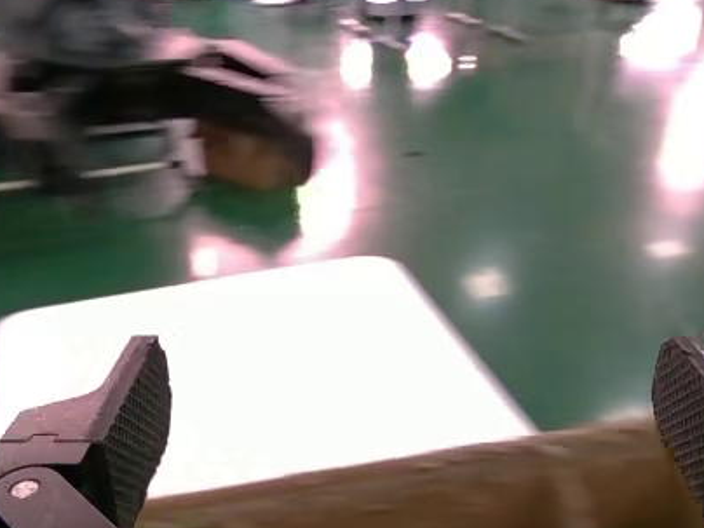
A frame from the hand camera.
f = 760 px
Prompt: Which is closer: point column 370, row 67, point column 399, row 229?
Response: point column 399, row 229

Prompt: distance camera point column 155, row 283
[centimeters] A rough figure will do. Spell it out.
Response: two hundred forty-six centimetres

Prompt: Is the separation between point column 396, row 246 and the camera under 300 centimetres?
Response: yes

